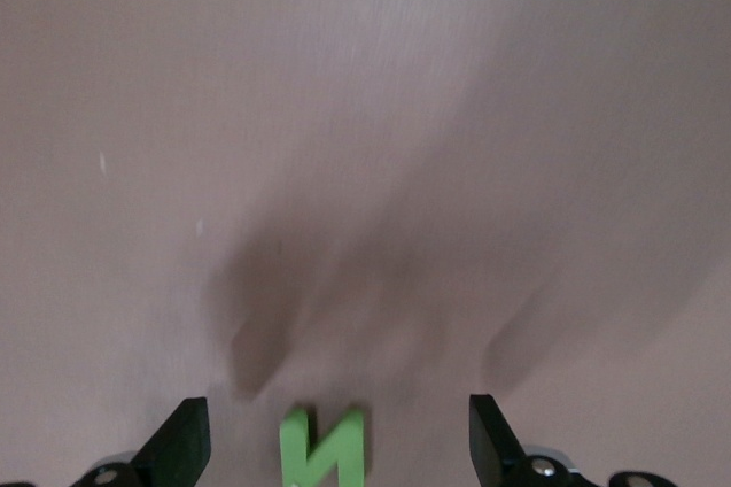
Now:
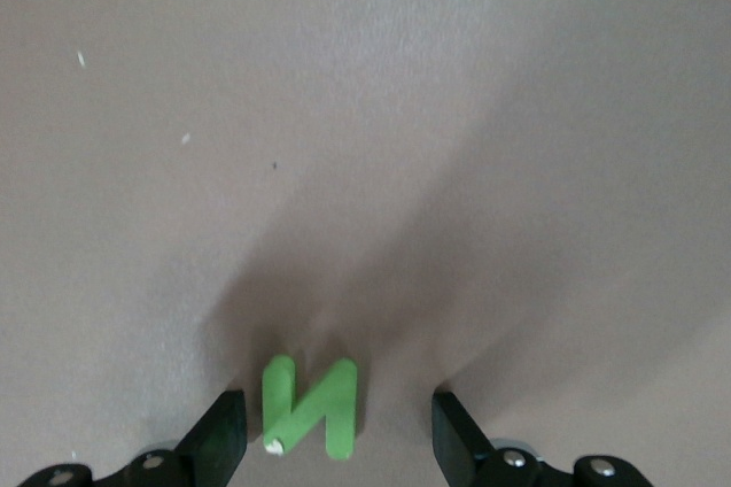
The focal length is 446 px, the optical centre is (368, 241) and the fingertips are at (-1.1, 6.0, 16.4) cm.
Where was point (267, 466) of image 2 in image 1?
out of view
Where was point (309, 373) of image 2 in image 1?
[321, 423]
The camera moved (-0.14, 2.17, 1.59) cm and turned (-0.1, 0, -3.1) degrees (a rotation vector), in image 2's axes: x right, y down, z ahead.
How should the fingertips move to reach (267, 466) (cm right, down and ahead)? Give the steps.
Match in image 1: out of view, so can't triangulate
Estimated depth ~ 15.5 cm
Right of the camera = (x - centre x) * depth / focal length = (267 - 368) * 15.5 / 446 = -3.5 cm
Down from the camera = (y - centre y) * depth / focal length = (466 - 241) * 15.5 / 446 = 7.8 cm
Offset = (right, down, depth) - fingertips = (-3.5, 7.8, 15.5) - (-1.1, 6.0, 16.4) = (-2.4, 1.8, -0.9) cm
Is that point where the fingertips would close? maybe
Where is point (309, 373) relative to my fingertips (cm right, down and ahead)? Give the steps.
Match in image 1: (321, 423)
Lens distortion: small
Corrected for the turn = (321, 423) rotated by (0.1, 0, 3.1) degrees = (311, 419)
Shift in y = 419 - 373 = 46 px
Pixels from centre = 419 - 241 = 178 px
Depth = (focal length * move down - pixels from centre * move ahead) / shift = (446 * 2.17 - 178 * 1.59) / 46 = (967.82 - 283.02) / 46 = 684.8 / 46 = 14.9 cm
Right of the camera = (x - centre x) * depth / focal length = (309 - 368) * 14.9 / 446 = -2.0 cm
Down from the camera = (y - centre y) * depth / focal length = (373 - 241) * 14.9 / 446 = 4.4 cm
Offset = (right, down, depth) - fingertips = (-2.0, 4.4, 14.9) - (-1.1, 6.0, 16.4) = (-0.9, -1.6, -1.5) cm
Is that point where the fingertips would close? maybe
